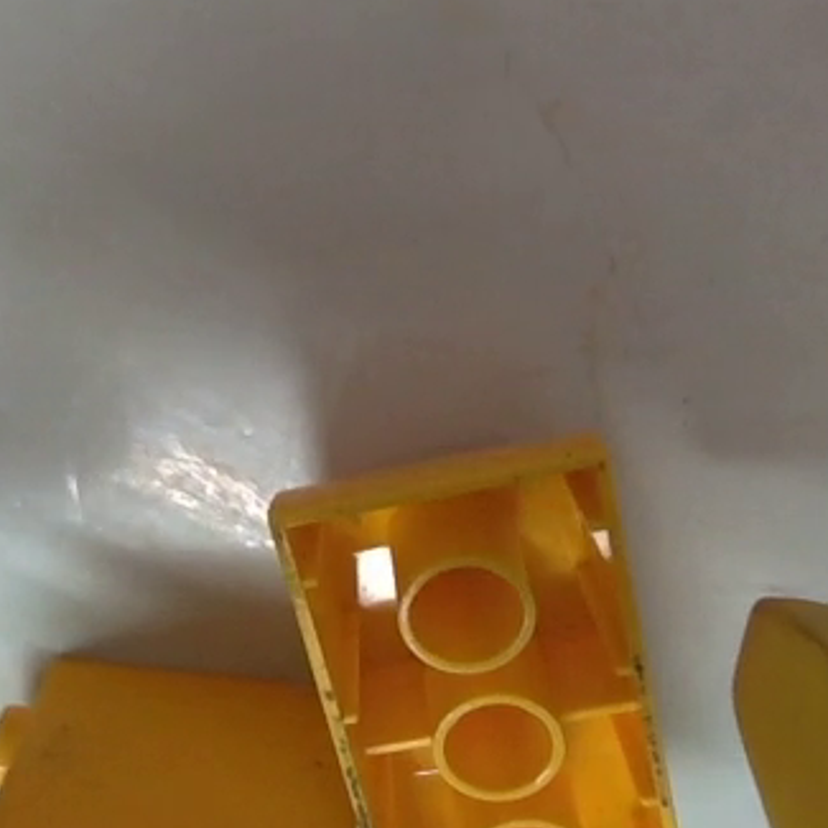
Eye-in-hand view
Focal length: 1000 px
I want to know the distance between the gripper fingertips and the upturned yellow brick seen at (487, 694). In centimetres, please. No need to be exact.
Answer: 2
